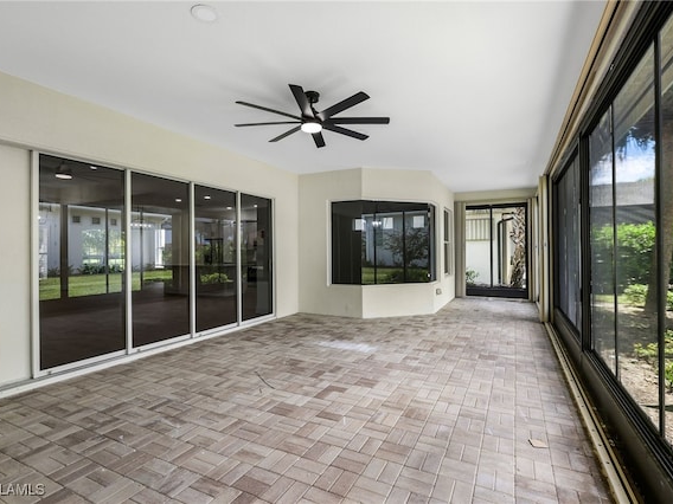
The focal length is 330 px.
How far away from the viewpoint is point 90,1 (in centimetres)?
215

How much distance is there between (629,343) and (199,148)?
516 centimetres

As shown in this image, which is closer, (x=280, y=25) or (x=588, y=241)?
(x=280, y=25)

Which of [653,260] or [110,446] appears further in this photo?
[110,446]

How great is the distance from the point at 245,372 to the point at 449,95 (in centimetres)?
358

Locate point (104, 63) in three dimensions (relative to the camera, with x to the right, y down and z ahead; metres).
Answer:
(-1.96, -1.60, 2.87)

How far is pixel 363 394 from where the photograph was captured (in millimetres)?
2996

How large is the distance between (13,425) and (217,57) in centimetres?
325

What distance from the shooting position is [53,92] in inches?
131

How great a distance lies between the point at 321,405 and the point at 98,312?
2882 millimetres

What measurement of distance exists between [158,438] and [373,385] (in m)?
1.82

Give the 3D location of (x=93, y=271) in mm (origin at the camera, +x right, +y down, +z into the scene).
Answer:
(-2729, 219, 3796)

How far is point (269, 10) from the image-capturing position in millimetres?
2198

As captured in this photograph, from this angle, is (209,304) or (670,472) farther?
(209,304)

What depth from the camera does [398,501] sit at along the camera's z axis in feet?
5.60

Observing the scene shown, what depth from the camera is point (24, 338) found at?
3.26 m

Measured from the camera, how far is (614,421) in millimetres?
2238

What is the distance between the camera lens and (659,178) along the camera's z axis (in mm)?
1625

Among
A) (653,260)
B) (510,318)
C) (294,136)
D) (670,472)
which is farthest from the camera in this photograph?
(510,318)

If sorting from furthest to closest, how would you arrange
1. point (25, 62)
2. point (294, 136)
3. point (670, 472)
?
point (294, 136) > point (25, 62) > point (670, 472)

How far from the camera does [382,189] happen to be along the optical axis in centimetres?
637

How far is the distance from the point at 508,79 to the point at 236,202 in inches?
165

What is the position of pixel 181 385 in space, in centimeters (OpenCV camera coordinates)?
(-149, 129, 326)
